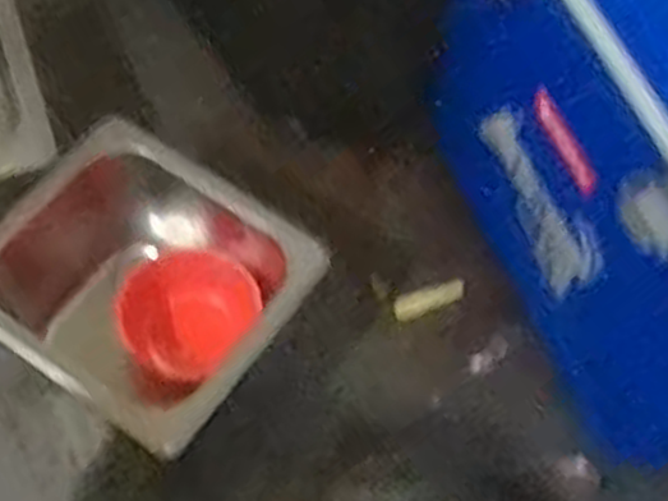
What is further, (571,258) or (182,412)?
(571,258)

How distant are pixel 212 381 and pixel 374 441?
13.9 cm

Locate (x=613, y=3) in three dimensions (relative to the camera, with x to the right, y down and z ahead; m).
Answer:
(0.136, -0.120, 0.509)

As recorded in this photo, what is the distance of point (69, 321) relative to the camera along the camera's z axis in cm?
66.3

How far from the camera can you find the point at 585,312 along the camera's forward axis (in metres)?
0.62

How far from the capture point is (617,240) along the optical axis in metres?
0.59

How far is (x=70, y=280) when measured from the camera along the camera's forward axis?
2.286ft

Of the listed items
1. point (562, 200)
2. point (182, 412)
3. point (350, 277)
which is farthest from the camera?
point (350, 277)

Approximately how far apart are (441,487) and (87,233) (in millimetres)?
297

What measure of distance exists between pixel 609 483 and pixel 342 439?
167 millimetres

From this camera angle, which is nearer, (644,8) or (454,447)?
(644,8)

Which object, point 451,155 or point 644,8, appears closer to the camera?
point 644,8

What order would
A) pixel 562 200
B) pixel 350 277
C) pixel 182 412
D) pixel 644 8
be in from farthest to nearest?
pixel 350 277 > pixel 562 200 > pixel 182 412 > pixel 644 8

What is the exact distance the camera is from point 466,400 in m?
0.66

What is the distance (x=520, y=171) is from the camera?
0.63 meters

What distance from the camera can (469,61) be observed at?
630mm

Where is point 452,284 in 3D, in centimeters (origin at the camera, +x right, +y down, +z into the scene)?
(8.2, 2.4, 70.1)

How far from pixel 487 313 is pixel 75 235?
28.9cm

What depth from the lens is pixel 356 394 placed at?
665 mm

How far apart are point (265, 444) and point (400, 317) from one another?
0.13 metres

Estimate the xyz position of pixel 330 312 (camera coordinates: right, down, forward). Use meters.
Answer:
(-0.003, 0.043, 0.694)

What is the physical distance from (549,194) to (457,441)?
0.541 feet

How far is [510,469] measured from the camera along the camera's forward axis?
62.9 centimetres
